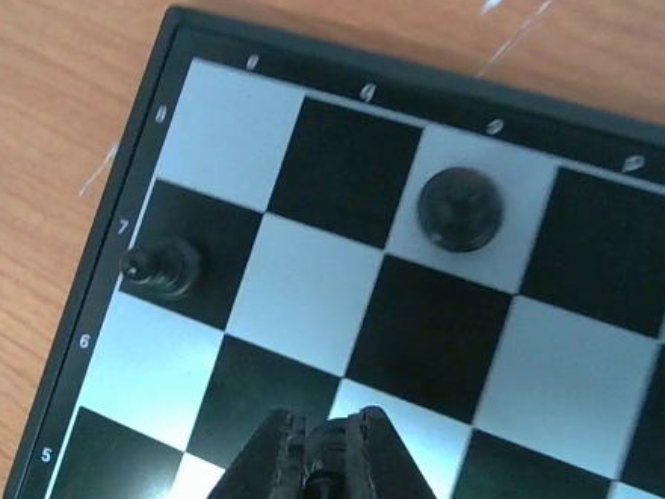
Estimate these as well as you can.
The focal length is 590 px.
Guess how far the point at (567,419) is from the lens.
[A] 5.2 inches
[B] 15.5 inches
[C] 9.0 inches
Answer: [A]
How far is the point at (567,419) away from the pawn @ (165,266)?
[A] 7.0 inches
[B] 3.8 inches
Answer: [B]
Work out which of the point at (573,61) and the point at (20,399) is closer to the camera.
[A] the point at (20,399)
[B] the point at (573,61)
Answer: [B]
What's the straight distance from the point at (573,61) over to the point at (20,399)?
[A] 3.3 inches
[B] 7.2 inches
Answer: [B]
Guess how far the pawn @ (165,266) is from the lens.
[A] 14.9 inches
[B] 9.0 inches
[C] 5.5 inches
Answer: [C]
